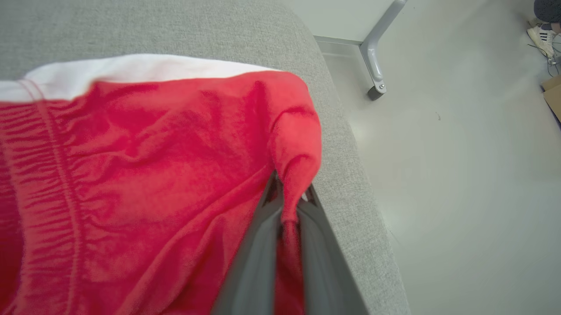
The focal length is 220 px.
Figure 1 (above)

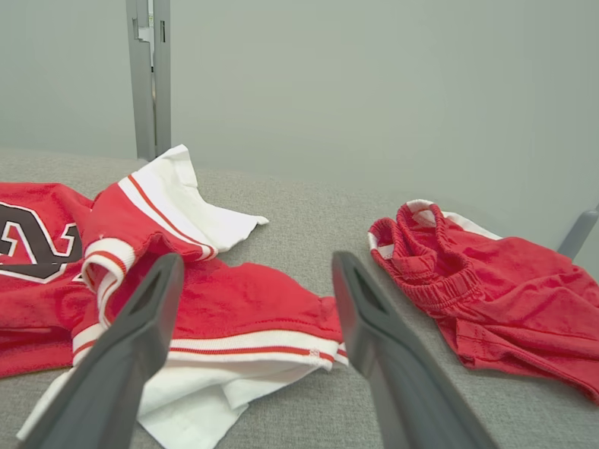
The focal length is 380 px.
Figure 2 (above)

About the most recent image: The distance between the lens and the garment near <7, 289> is 7.6 inches.
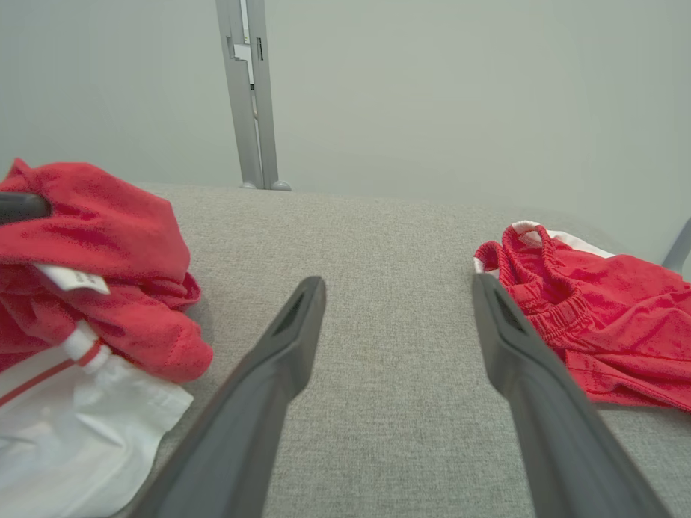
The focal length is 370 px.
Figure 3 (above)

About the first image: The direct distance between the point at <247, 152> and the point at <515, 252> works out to 41.9 inches.
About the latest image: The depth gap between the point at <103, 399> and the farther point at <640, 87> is 17.2 inches.
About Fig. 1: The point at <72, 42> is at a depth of 6.0 inches.
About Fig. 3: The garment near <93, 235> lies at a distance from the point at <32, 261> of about 0.8 inches.
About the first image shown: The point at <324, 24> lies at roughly 25.8 inches from the camera.
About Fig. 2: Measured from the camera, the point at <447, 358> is 10.2 inches away.
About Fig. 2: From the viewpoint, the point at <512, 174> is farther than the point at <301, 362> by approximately 26.3 inches.
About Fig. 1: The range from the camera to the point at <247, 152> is 5.6 inches.
